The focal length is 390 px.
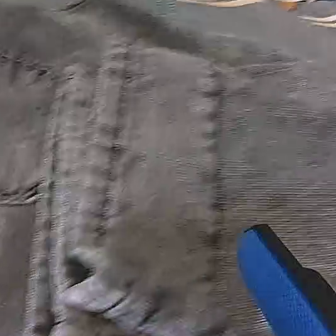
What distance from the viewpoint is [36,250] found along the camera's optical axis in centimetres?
14.7

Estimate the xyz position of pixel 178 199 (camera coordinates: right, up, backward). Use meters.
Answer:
(0.005, -0.014, -0.177)

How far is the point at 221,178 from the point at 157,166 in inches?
1.30

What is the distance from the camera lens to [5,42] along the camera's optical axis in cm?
21.0

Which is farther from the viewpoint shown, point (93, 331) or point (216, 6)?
point (216, 6)

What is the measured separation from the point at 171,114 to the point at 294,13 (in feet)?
0.716

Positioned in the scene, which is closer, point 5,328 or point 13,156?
point 5,328

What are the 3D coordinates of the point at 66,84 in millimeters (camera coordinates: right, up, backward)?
(-56, 47, -206)

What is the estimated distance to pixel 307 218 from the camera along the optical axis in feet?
0.626

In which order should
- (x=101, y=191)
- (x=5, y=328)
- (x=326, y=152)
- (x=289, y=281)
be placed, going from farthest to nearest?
(x=326, y=152), (x=101, y=191), (x=5, y=328), (x=289, y=281)

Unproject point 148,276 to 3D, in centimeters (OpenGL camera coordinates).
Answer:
(-0.6, -4.3, -14.8)

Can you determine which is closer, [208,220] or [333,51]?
[208,220]

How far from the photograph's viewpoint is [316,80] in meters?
0.256

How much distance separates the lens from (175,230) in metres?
0.167

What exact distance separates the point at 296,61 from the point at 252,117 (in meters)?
0.075

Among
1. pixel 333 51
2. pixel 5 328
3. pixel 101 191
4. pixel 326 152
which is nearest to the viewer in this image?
pixel 5 328

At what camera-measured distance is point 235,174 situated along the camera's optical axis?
0.196 meters

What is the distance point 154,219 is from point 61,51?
12.2cm

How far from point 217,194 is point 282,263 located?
0.093m

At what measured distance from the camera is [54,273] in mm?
141

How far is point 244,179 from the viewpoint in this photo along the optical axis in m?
0.195

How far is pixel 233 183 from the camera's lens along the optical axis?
192 mm

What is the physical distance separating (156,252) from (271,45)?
0.207 metres
